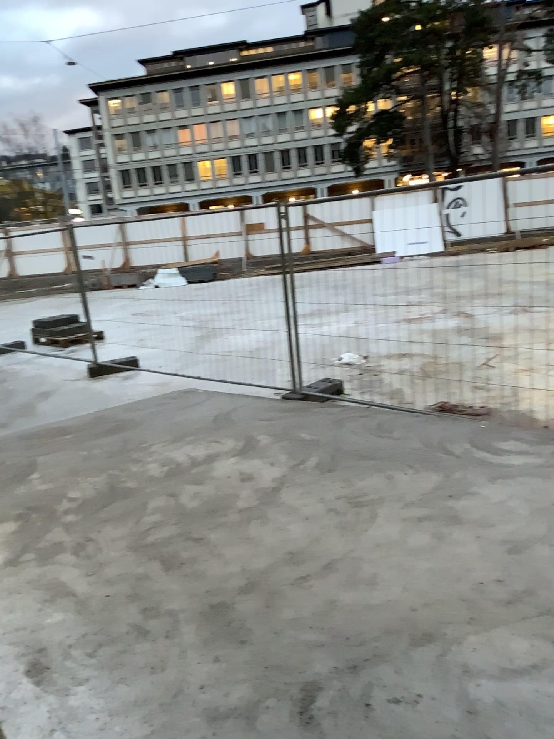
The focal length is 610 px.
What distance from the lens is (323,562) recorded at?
8.96 feet

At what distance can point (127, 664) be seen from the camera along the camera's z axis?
7.06 feet

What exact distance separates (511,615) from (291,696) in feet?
2.77

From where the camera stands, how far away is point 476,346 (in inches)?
178

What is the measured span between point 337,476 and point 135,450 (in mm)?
1796

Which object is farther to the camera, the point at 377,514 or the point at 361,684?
the point at 377,514

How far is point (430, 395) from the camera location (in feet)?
16.1

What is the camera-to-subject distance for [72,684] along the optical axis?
2.08 meters

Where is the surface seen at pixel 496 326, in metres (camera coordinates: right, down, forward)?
(1.57, -0.25, 4.37)

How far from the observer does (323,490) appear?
3.57 m

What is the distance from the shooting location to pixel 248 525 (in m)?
3.22

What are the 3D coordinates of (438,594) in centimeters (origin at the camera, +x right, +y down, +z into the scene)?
(63, 90, 236)

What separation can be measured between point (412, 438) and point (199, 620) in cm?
237

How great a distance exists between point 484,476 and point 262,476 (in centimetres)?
135

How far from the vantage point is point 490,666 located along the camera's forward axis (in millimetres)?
1929

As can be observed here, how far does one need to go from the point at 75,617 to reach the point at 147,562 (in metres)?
0.48

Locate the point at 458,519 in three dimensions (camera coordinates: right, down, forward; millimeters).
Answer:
(894, 772, 2988)

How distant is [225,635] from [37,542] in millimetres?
1541

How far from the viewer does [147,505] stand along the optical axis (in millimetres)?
3666
